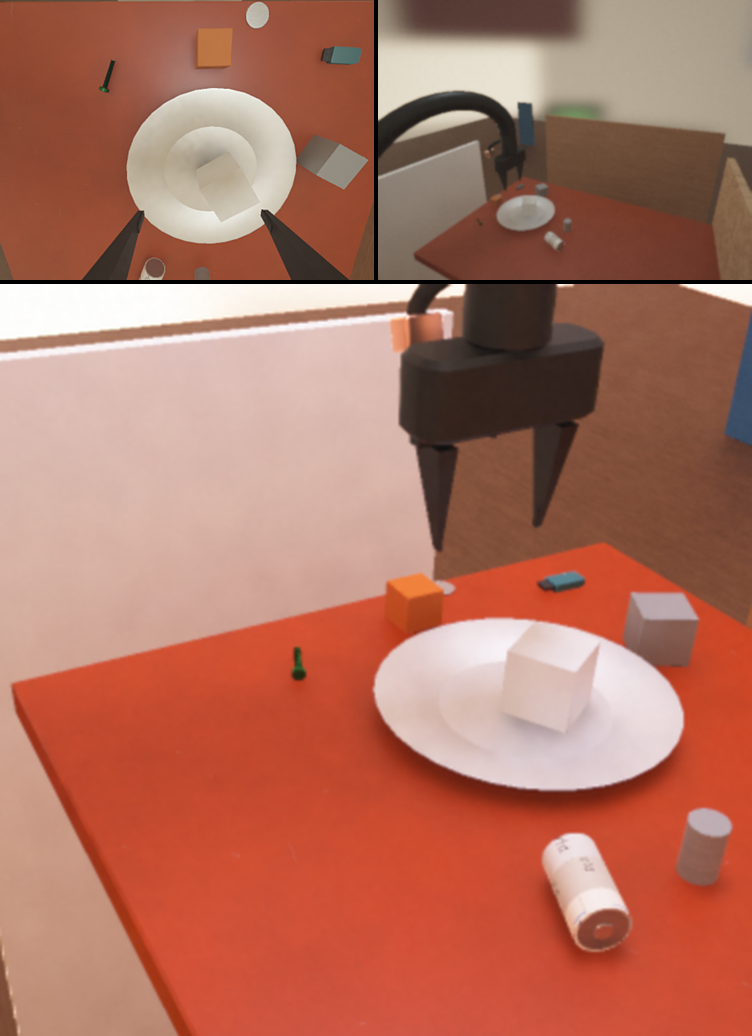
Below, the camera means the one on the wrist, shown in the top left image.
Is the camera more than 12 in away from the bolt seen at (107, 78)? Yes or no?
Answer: No
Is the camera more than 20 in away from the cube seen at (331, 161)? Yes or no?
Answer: No
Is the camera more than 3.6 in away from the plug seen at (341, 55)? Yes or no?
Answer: Yes
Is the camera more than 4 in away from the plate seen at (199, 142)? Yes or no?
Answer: Yes
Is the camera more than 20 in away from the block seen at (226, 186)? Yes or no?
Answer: No
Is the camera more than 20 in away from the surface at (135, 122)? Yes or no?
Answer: No
